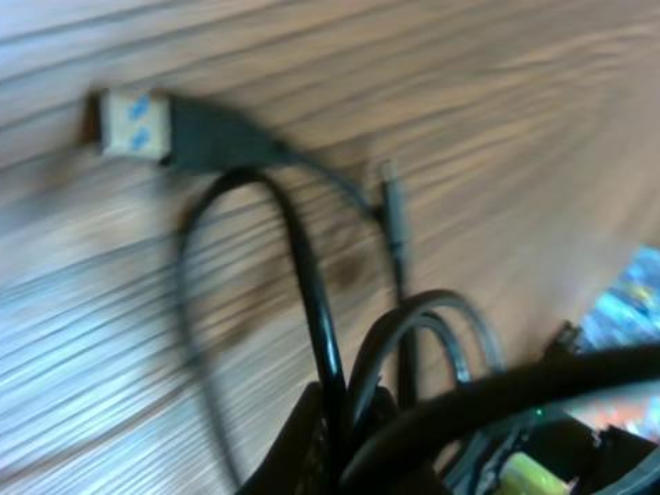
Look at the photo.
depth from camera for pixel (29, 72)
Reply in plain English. I'd say 8.3 cm.
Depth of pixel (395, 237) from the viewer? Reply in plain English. 18.1 cm, roughly.
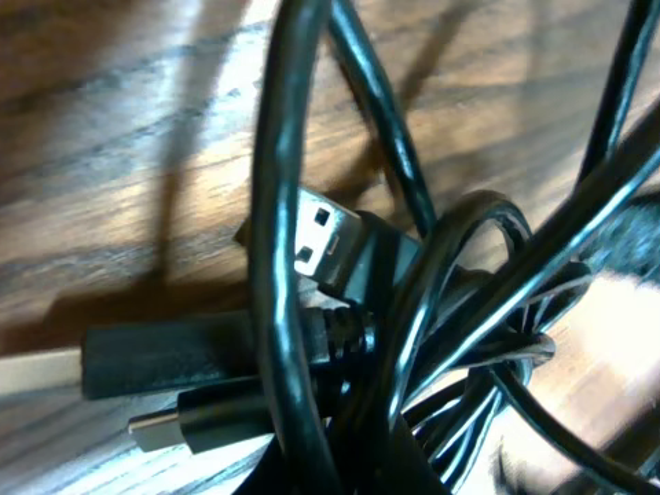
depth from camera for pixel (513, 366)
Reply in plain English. I'd say 9.9 cm.
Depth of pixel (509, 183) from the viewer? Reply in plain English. 10.0 cm, roughly.
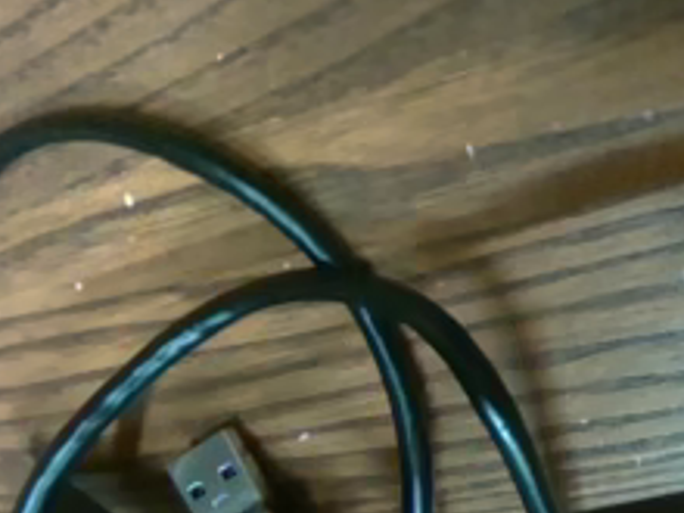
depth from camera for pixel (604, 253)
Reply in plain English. I'd say 12.9 cm.
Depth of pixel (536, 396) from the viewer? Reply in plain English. 14.2 cm, roughly.
